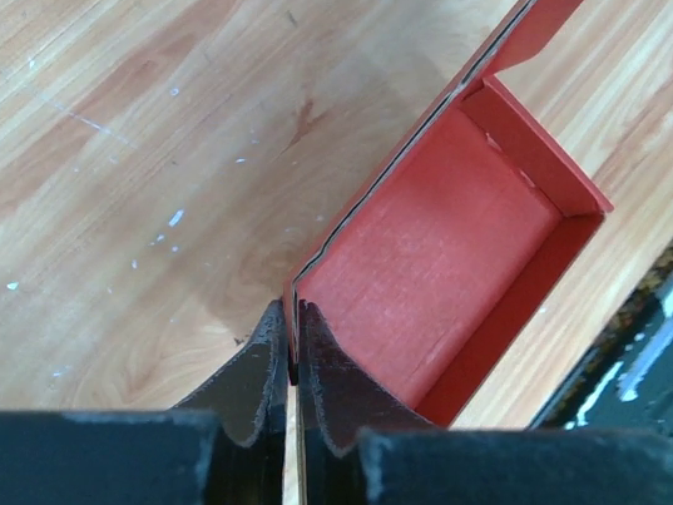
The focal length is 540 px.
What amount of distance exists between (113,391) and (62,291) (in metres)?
0.047

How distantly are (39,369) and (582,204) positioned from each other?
0.790ft

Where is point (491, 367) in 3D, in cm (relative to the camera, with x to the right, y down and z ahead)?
(6.4, 4.8, 23.1)

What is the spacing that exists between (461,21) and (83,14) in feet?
0.595

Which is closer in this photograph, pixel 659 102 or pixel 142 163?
pixel 142 163

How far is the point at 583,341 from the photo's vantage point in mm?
317

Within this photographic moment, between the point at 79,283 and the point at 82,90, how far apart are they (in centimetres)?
7.9

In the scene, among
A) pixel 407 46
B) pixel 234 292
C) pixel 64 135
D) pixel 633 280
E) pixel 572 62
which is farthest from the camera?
pixel 633 280

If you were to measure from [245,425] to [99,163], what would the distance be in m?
0.182

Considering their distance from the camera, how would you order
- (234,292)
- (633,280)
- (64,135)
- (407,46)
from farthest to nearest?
(633,280), (407,46), (234,292), (64,135)

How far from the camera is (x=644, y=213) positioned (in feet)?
1.088

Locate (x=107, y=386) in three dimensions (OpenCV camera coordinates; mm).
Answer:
(-97, 57, 222)

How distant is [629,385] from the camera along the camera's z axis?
13.10 inches

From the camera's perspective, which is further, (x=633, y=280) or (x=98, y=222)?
(x=633, y=280)

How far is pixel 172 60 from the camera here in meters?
0.227

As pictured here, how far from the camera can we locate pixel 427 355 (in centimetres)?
23.7

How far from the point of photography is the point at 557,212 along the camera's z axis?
255 mm

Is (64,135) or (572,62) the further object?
(572,62)

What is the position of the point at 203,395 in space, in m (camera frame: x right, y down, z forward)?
(-0.021, 0.022, 0.084)

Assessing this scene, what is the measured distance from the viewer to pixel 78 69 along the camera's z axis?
213mm

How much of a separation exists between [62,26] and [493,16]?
0.689 feet

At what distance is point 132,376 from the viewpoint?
0.740 feet

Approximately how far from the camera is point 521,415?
0.994 feet
